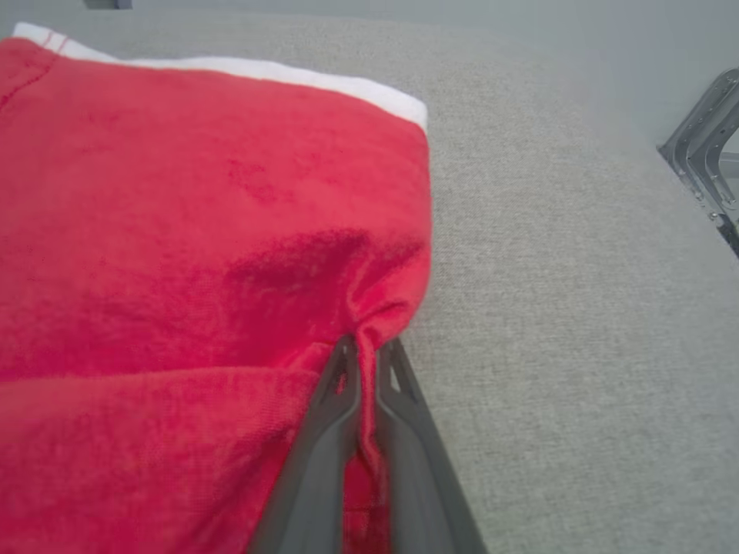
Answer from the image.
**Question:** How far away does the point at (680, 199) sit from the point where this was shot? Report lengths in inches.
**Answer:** around 7.6 inches

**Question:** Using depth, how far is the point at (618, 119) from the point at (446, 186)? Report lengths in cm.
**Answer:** around 14.2 centimeters

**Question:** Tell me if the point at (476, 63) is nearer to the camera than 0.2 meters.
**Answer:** no

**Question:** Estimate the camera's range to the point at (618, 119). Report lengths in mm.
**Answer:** around 239 millimeters

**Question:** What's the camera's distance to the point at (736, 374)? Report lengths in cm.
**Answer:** around 13.4 centimeters

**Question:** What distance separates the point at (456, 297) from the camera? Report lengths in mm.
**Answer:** around 142 millimeters

